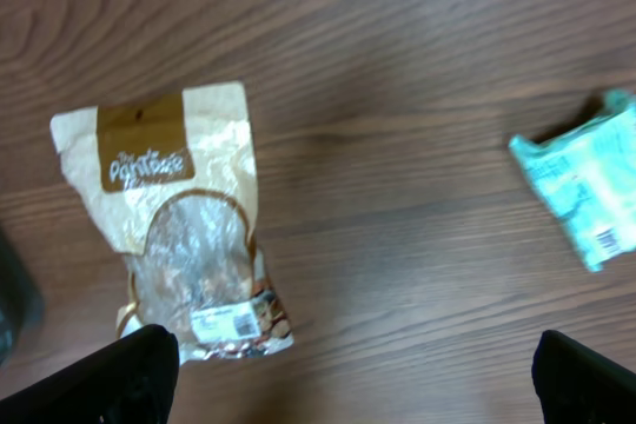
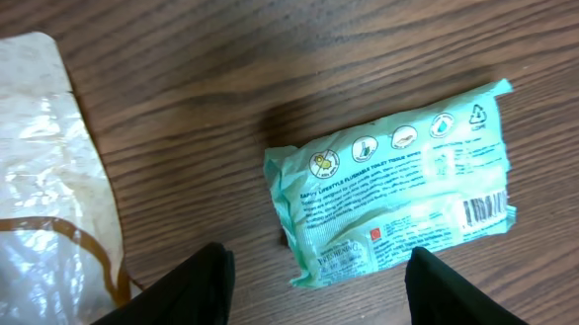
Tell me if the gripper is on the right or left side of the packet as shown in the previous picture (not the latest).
Right

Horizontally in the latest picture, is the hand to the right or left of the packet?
Left

